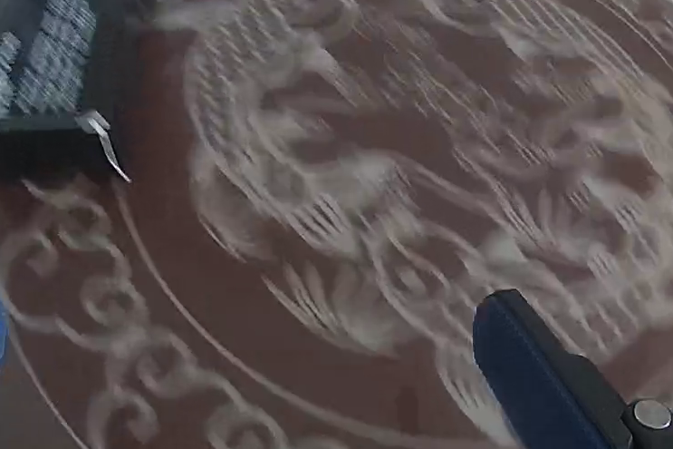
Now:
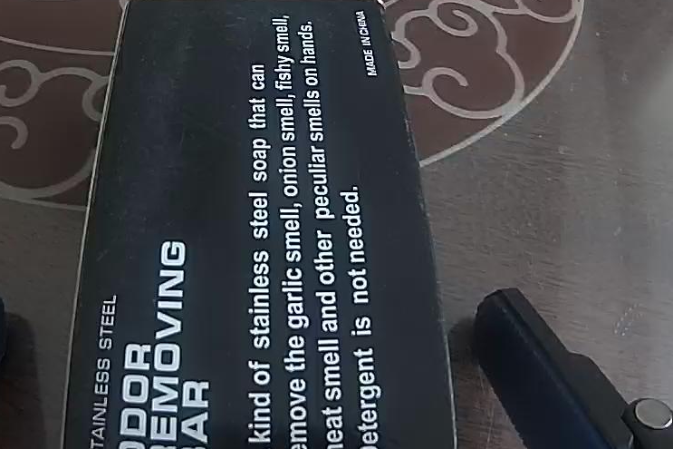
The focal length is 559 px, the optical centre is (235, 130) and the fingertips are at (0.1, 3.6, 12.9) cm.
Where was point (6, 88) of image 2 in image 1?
out of view
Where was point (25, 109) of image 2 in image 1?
out of view
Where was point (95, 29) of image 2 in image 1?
[414, 406]
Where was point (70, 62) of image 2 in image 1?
out of view
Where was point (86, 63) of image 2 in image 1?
out of view
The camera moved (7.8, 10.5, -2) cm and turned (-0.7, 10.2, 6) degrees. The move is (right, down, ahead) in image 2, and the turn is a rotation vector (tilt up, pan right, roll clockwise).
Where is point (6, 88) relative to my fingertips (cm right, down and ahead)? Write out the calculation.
Same point in image 1: out of view, so can't triangulate
Estimated depth ≈ 15.5 cm
Right of the camera ≈ -6.8 cm
Down from the camera ≈ -1.2 cm
From the fingertips = (right, down, depth) - fingertips = (-6.8, -1.2, 15.5) - (0.1, 3.6, 12.9) = (-6.9, -4.8, 2.6) cm
Would closing now pinch that exact spot? no
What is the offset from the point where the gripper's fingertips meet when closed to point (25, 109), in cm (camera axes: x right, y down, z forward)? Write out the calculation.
Same point in image 1: out of view, so can't triangulate
Estimated depth ≈ 15.0 cm
Right of the camera ≈ -5.9 cm
Down from the camera ≈ -0.6 cm
From the fingertips = (right, down, depth) - fingertips = (-5.9, -0.6, 15.0) - (0.1, 3.6, 12.9) = (-6.0, -4.2, 2.1) cm
Would closing now pinch that exact spot? no
